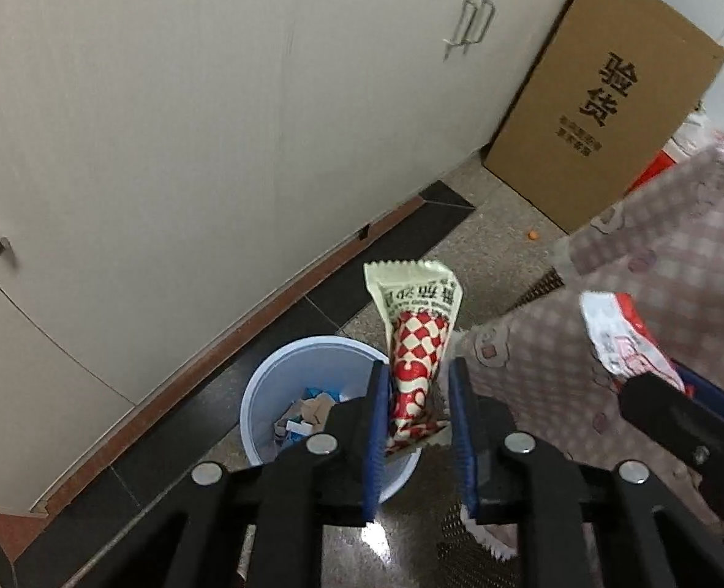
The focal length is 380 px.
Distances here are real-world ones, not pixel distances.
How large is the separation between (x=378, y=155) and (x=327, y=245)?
231mm

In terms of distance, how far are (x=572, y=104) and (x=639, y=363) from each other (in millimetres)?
1092

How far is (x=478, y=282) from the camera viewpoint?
97.8 cm

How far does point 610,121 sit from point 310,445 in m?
1.16

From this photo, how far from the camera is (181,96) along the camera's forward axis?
292 mm

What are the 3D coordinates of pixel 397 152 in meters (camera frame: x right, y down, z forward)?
(0.068, -0.293, 0.744)

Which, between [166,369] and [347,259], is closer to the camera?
[166,369]

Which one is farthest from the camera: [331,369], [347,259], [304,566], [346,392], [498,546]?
[347,259]

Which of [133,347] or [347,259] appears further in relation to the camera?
[347,259]

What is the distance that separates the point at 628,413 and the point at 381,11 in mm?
500

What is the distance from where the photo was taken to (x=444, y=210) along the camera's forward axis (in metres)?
1.09

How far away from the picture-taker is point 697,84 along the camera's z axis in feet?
1.87

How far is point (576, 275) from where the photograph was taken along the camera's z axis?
1.415ft

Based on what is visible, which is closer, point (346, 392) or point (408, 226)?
point (346, 392)

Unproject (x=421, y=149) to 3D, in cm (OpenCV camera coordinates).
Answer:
(13.3, -33.6, 82.6)

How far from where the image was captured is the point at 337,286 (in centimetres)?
90.3

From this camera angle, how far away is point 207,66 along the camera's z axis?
0.946 ft

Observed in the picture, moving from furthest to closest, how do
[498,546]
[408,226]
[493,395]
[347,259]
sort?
[408,226]
[347,259]
[493,395]
[498,546]

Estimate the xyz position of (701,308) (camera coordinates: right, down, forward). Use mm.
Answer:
(228, 13, 179)

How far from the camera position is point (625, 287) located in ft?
0.80

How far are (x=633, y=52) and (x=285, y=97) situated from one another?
3.052ft

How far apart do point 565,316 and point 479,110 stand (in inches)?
31.63

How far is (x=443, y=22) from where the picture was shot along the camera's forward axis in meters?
0.48
